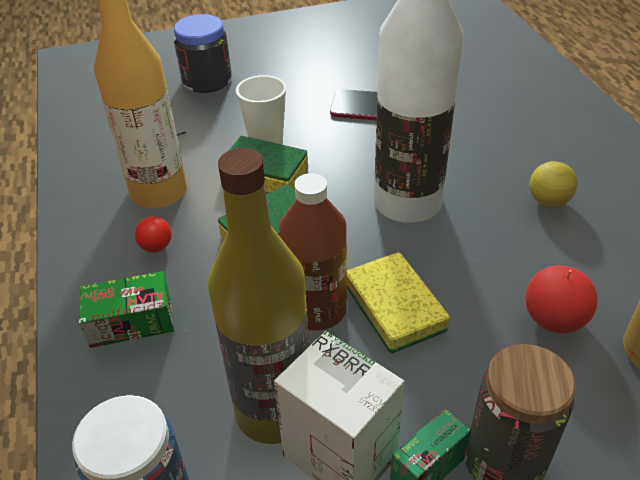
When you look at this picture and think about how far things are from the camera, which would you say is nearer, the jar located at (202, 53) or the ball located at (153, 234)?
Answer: the ball
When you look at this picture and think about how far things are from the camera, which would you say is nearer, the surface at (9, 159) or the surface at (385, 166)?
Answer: the surface at (385, 166)
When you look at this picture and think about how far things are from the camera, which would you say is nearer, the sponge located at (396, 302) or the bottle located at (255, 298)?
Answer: the bottle
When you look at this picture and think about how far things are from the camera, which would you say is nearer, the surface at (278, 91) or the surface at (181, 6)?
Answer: the surface at (278, 91)
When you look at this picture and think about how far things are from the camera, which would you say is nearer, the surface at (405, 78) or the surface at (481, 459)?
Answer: the surface at (481, 459)
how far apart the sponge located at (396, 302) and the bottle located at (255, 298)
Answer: 25.7 centimeters
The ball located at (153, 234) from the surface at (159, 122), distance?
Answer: 13.3 centimeters
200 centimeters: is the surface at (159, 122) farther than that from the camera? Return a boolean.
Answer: false
